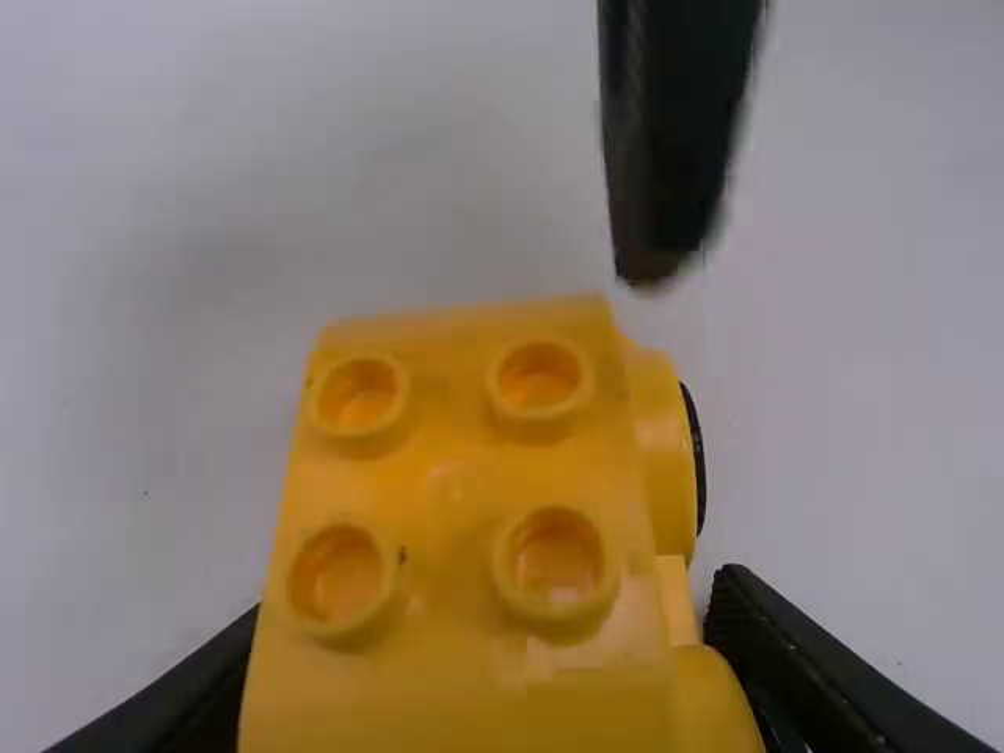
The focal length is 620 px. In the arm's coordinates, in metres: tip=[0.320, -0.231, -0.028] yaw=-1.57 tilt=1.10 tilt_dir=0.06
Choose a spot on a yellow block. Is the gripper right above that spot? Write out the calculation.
Yellow block: at (447, 549)
Spot straight below the gripper: (518, 604)
Offset right in the image ≈ 0.000 m
Offset up in the image ≈ -0.010 m (measured in the arm's xy plane; from this camera angle, the point appears above the landing spot)
Image right, in the arm's axes = (cos(yaw), sin(yaw)) = (cos(-1.57), sin(-1.57)) = (0.001, -1.000)
Image up, in the arm's axes = (-sin(yaw), cos(yaw)) = (1.000, 0.001)
Move = offset right · image right + offset up · image up = 0.000 · (0.001, -1.000) + (-0.010) · (1.000, 0.001) = (-0.010, 0.000) m
New position = tip + move = (0.320, -0.231) + (-0.010, 0.000) = (0.310, -0.231) m
Distance to move = √((-0.010)² + 0.000²) = 0.010 m
Lined up (within 0.02 m)? 0.010 < 0.02, so yes
